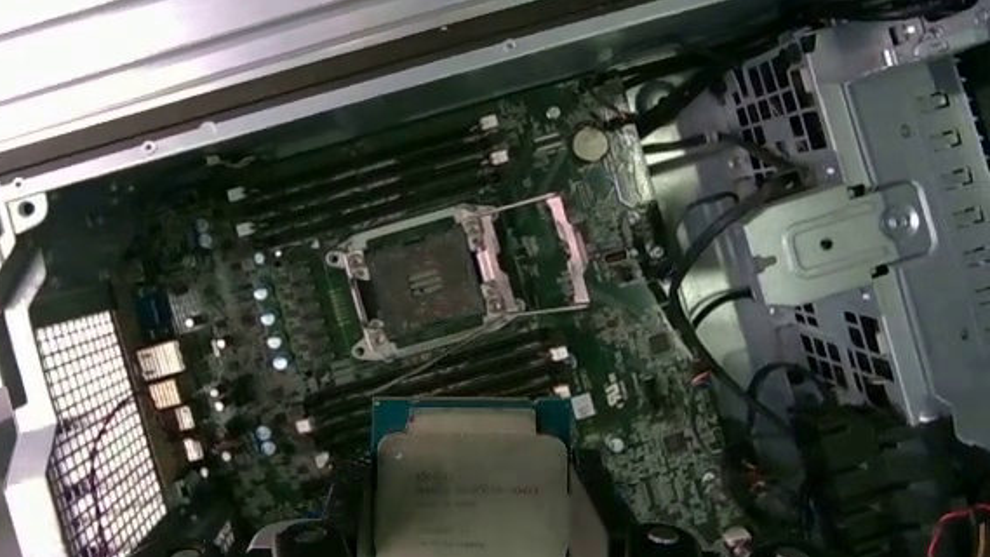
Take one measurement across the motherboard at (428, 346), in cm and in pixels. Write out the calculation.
Real size ≈ 29.1 cm
Opposite edges: (146, 392), (660, 310)
Size in the image = sqrt((660 - 146)^2 + (392 - 310)^2) = 520 px
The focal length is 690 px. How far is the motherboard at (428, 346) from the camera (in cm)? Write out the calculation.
Distance = focal length * real size / size in the image = 690 * 29.1 / 520 = 38.6 cm
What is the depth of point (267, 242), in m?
0.40
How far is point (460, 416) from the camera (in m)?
0.16
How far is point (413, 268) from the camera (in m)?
0.40
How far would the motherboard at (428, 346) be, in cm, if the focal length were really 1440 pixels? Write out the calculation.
Distance = focal length * real size / size in the image = 1440 * 29.1 / 520 = 80.6 cm
